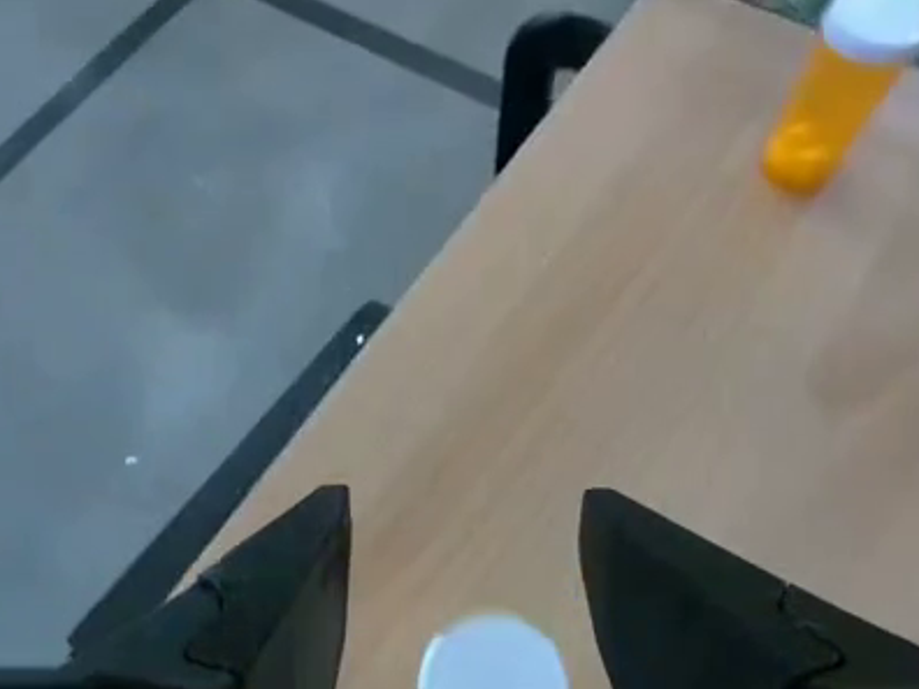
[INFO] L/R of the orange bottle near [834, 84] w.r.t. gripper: right
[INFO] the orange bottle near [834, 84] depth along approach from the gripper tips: 13.5 centimeters
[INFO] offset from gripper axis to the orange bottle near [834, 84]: right by 11.1 centimeters and up by 6.6 centimeters
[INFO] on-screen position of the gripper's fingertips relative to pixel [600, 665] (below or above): above
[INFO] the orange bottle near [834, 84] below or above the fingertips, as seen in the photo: above
